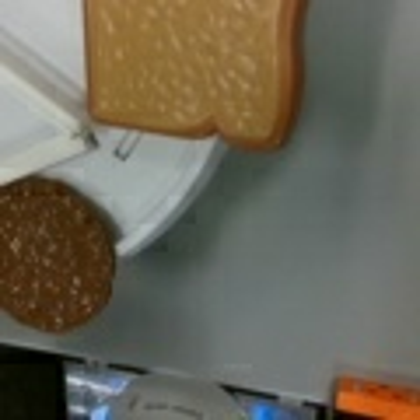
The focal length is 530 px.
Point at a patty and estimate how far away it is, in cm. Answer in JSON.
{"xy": [54, 253], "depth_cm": 24.1}
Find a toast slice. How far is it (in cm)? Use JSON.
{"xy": [194, 64], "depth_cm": 18.3}
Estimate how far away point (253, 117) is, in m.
0.181
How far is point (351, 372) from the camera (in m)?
0.341
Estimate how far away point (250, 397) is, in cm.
50.8
